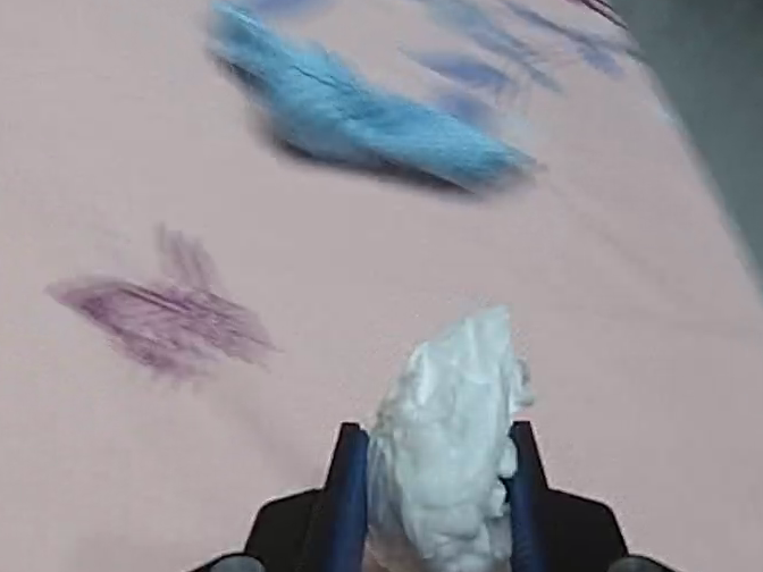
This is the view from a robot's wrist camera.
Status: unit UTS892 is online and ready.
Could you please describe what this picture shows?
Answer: A black and blue gripper holds a crumpled white wad above a pale pink surface with purple and blue printed patterns, with a blurry bright blue piece of material lying further away.
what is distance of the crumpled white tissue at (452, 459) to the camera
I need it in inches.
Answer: 4.3 inches
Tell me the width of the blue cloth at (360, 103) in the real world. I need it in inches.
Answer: 1.4 inches
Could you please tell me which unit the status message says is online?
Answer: Unit UTS892.
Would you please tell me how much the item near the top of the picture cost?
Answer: I'm sorry, but the photo can't show what that item cost.
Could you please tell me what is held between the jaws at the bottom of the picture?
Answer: It is a crumpled white wad that looks like tissue or thin cloth.
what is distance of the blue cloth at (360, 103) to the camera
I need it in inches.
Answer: 10.0 inches
